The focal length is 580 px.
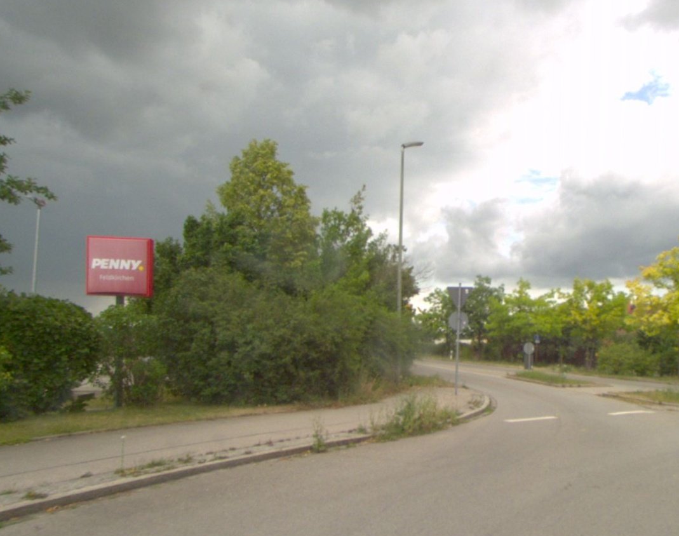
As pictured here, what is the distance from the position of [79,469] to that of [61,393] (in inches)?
176

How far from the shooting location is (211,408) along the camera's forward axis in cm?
1264

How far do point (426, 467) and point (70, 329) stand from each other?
749 cm

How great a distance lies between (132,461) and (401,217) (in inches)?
524

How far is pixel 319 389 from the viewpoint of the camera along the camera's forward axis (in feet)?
44.2

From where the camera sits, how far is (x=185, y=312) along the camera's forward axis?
12.9m

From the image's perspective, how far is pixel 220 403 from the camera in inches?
496

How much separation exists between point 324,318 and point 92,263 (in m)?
6.94

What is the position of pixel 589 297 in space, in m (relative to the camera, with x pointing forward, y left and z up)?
(35.83, -16.58, -1.78)

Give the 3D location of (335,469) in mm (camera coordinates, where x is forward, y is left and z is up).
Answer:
(7808, 20, -2745)

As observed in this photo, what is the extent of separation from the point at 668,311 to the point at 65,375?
25.5 metres

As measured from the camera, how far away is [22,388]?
11.3 meters

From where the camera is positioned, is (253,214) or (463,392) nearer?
(463,392)

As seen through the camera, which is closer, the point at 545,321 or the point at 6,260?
the point at 6,260

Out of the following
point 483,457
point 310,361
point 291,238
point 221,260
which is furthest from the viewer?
point 291,238

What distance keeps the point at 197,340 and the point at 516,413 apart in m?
8.47

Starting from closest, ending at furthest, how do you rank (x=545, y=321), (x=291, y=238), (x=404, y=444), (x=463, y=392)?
(x=404, y=444) < (x=463, y=392) < (x=291, y=238) < (x=545, y=321)

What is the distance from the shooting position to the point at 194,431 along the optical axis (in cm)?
1023

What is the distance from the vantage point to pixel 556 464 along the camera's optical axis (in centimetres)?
792

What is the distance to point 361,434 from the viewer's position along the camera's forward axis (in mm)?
9580

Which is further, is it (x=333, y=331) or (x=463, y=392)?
(x=463, y=392)

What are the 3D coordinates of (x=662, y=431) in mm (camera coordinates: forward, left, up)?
(11057, -6979, -3456)

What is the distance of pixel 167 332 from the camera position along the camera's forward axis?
13510mm
